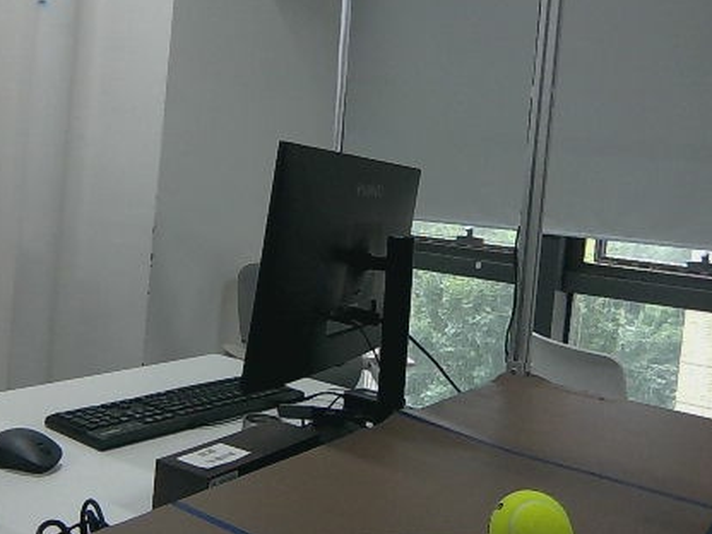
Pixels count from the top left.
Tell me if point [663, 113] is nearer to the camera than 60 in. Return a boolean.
false
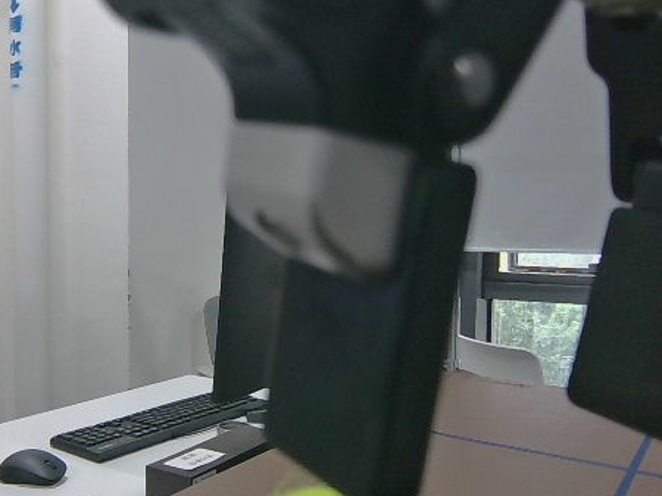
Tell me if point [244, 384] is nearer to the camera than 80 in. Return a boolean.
true
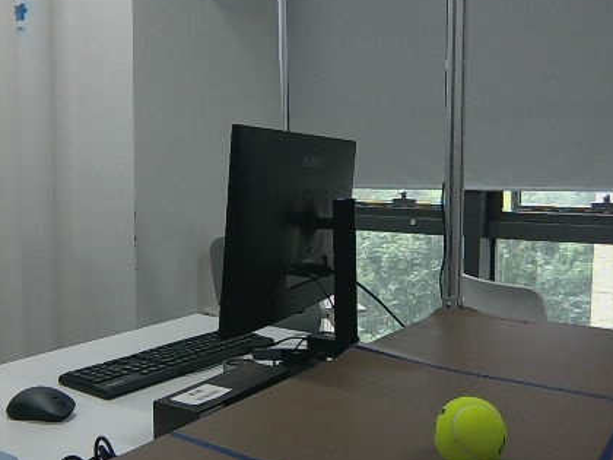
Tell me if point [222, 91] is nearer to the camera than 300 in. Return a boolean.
true
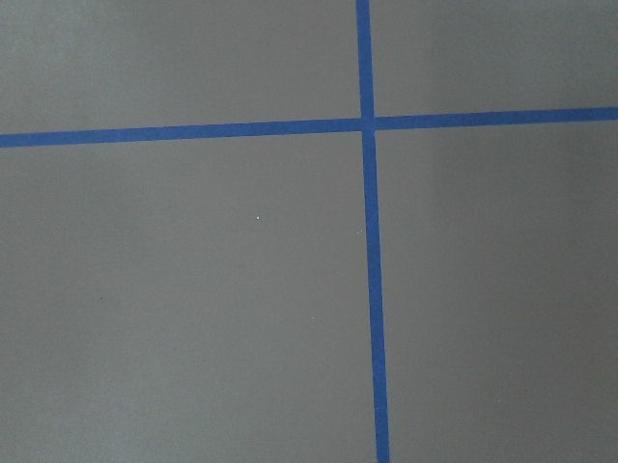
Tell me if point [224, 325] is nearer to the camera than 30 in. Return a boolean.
true
